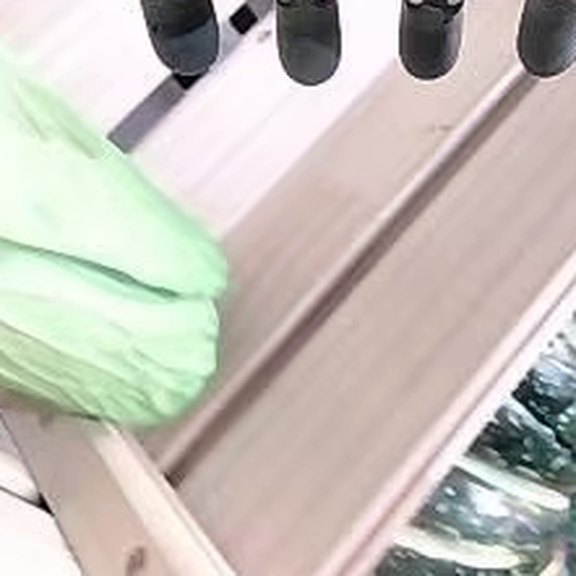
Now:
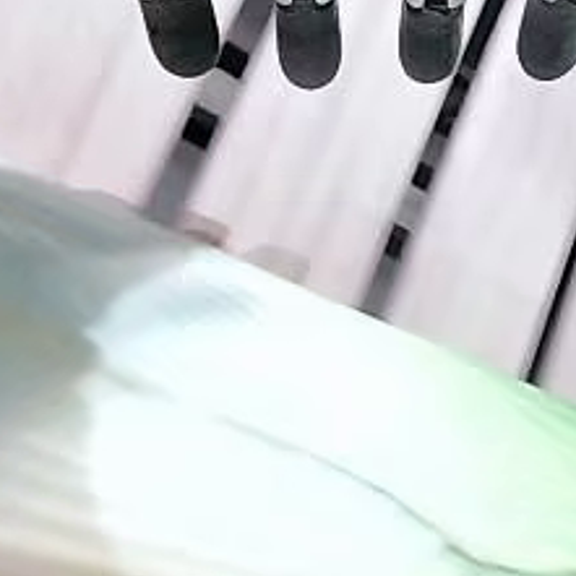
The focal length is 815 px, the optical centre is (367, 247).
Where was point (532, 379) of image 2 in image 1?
[122, 142]
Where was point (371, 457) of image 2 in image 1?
out of view
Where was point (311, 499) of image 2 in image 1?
out of view
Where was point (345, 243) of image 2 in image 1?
out of view
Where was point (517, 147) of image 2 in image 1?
out of view
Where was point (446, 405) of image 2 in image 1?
out of view
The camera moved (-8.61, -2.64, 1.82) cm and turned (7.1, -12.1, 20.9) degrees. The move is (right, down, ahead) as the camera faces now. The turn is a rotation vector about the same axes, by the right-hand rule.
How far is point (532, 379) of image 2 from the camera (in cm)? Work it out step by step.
Same point in image 1: (122, 142)
Lens distortion: small
Corrected for the turn = (122, 142) rotated by (-7.1, 12.1, -20.9) degrees = (296, 304)
Shift in x = 296 - 532 = -236 px
Pixels from centre = 296 - 367 = -71 px
Depth = (focal length · move right - pixels from centre · move ahead) / shift = (815 · (-8.61) - (-71) · 1.82) / (-236) = (-7017.15 - (-129.22)) / (-236) = -6887.93 / (-236) = 29.2 cm
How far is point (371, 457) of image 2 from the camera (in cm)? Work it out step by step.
Same point in image 1: out of view, so can't triangulate
Depth ≈ 15.7 cm
